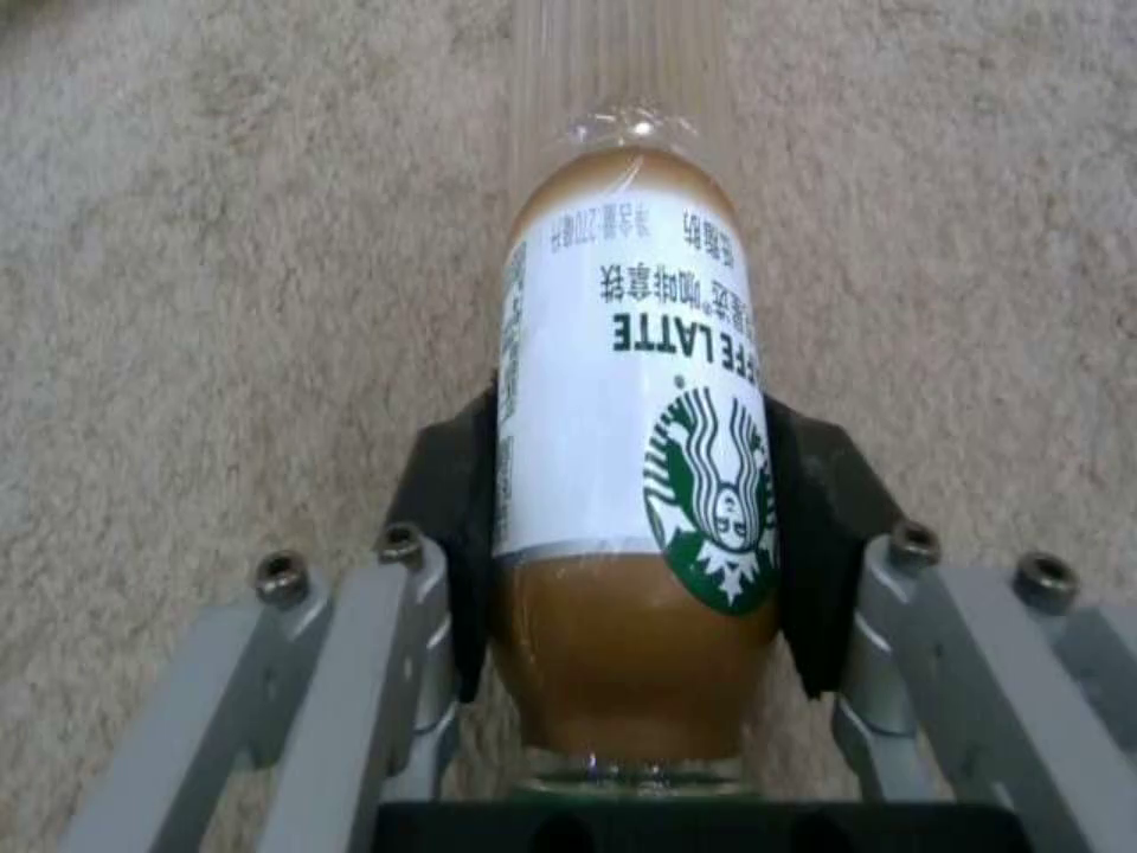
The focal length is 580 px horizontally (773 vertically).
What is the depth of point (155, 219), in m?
0.177
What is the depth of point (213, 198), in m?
0.178
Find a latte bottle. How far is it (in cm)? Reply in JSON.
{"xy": [637, 543], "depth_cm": 8.7}
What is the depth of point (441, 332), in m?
0.152
